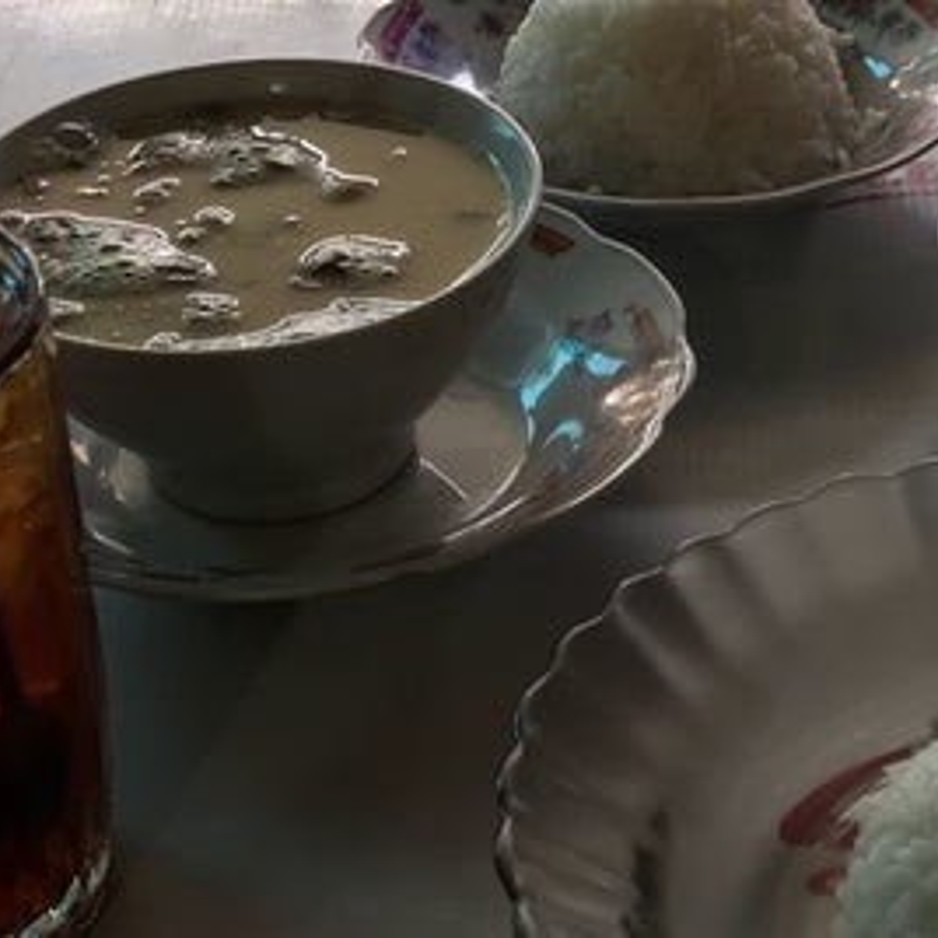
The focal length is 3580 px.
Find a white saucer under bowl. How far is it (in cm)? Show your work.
Pixel: (467, 446)
Opposite edges: (96, 579), (684, 327)
Size in the image = √((684 − 96)² + (579 − 327)²) = 640 px
Real size ≈ 14.7 cm
Distance = focal length × real size / size in the image = 3580 × 14.7 / 640 = 82.2 cm
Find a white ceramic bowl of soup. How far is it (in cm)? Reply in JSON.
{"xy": [257, 250], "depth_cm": 79.7}
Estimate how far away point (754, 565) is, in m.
0.761
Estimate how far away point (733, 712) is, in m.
0.738
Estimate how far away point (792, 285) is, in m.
0.908
